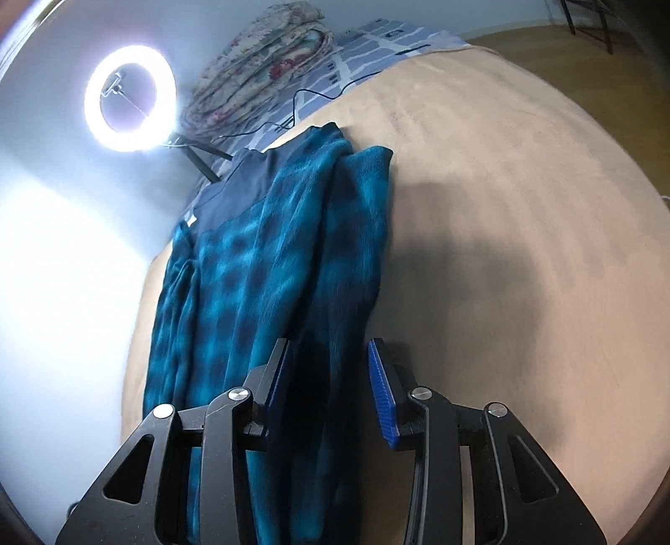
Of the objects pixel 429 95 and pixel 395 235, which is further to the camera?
pixel 429 95

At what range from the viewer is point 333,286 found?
160 mm

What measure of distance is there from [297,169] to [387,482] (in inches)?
10.83

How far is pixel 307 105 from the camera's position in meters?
0.472

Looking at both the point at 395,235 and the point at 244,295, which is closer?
the point at 395,235

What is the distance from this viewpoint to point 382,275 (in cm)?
16.6

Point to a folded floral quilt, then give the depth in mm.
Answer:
[259, 67], 679 mm

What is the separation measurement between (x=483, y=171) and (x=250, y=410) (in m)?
0.195

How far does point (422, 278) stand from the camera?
0.147 meters

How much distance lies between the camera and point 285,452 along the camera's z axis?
128 millimetres

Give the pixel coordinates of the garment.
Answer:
(268,260)

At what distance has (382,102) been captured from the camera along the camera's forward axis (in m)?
0.270

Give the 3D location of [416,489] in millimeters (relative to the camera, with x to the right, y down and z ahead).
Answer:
(22, 54, 45)

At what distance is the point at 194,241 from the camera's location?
39.4 centimetres

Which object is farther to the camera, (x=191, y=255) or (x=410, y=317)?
(x=191, y=255)

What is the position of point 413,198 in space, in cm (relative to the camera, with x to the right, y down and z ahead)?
(6.4, -5.8, 17.7)

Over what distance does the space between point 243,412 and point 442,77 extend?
36.8 cm

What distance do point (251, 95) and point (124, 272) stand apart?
0.765m

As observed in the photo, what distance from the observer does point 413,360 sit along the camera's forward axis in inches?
5.09

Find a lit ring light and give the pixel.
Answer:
[130,99]
